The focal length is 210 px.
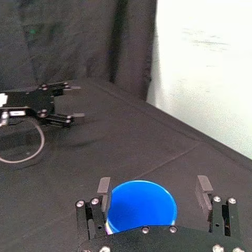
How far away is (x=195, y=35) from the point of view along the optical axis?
2.455 feet

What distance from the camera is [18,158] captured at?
414 mm

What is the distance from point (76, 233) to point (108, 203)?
0.147m

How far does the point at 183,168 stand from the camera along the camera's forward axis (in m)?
0.379

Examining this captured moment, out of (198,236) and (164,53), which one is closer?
(198,236)

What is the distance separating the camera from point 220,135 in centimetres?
76.5

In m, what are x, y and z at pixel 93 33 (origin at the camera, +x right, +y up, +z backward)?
(-0.122, 0.348, -0.789)

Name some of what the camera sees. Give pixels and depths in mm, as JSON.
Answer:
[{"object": "blue cup", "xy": [141, 207], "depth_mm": 212}]

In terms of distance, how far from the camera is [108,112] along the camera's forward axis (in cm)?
58.6

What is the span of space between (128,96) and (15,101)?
1.264ft

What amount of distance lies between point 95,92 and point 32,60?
24.7cm

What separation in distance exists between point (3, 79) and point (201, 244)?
79.8 centimetres

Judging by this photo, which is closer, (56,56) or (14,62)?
(14,62)

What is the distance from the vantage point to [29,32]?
69.8 centimetres

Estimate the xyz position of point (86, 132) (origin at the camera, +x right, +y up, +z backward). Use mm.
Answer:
(-91, -16, -496)

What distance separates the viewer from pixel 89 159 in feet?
1.340

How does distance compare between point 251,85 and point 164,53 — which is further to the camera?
point 164,53

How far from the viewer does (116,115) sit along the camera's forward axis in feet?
1.890
